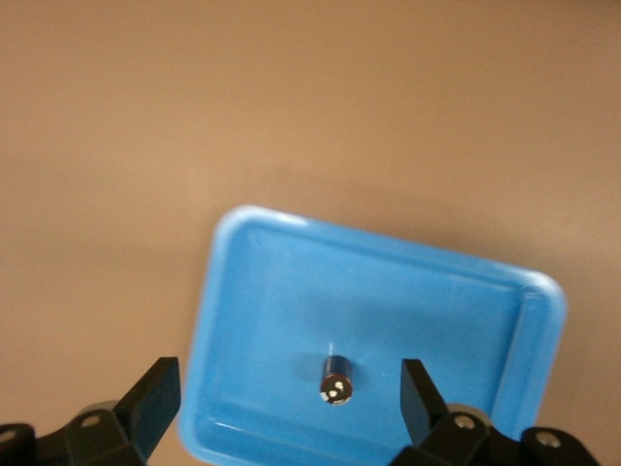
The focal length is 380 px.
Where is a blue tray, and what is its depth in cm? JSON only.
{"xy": [303, 290], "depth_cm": 38.0}
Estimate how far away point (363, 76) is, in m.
0.36
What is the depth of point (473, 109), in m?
0.35
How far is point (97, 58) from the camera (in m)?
0.38
